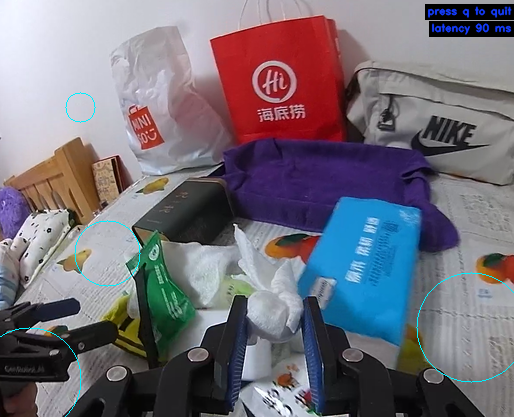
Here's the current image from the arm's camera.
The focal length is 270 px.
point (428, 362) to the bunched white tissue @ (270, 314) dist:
16 centimetres.
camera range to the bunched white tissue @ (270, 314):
11 centimetres.
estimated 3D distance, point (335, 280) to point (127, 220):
43 centimetres.
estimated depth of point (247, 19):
51 centimetres.
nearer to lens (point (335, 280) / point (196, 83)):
Point (335, 280).
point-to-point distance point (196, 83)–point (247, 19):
22 centimetres.
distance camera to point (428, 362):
15 centimetres.
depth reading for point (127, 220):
48 centimetres.
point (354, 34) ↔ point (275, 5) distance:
19 centimetres.
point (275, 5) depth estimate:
47 centimetres.
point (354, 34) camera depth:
46 centimetres.
